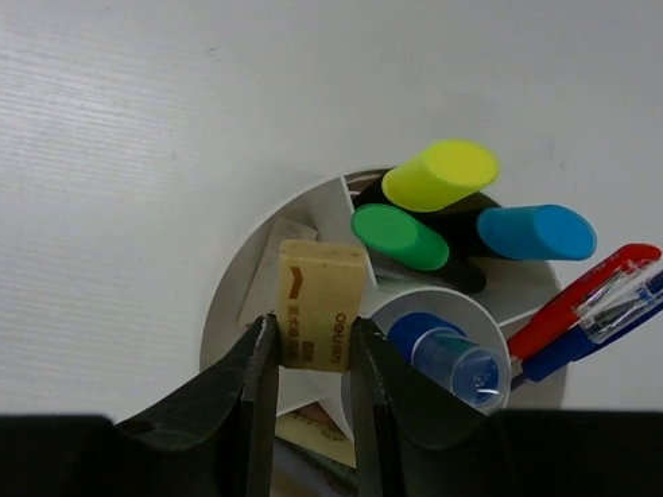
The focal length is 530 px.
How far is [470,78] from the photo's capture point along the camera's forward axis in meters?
0.308

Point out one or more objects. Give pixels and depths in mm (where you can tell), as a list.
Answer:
- beige rectangular eraser (321,287): 134 mm
- clear marker (453,358)

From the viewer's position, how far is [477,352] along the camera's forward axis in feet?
0.470

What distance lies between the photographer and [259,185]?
276mm

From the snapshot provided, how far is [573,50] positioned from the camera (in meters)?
0.326

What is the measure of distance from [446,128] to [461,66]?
3.7cm

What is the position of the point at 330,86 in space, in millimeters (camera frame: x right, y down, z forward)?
(-1, -87, 286)

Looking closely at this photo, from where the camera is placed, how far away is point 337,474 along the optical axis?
0.662ft

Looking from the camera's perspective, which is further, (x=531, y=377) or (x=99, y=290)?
(x=99, y=290)

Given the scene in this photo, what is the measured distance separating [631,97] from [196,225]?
279 millimetres

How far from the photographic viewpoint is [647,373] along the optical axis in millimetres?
343

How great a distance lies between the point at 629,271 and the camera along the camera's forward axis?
0.195 meters

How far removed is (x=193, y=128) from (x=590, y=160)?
238 millimetres

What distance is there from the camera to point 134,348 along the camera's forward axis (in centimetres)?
26.0

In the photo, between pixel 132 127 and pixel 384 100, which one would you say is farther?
pixel 384 100

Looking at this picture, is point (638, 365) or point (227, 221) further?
point (638, 365)

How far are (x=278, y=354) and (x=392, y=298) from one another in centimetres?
4.8

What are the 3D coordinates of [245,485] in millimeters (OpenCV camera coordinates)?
(-14, 39, 87)
